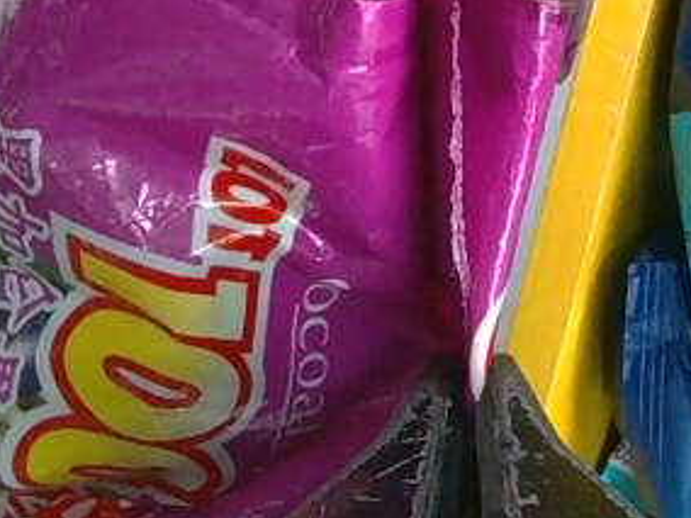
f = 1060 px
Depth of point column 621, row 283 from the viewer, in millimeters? 219
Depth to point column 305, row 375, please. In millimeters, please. 127
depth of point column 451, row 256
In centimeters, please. 12.1
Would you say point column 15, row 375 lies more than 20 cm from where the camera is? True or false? false
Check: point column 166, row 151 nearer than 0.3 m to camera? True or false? true
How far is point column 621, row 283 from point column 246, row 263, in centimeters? 11.8
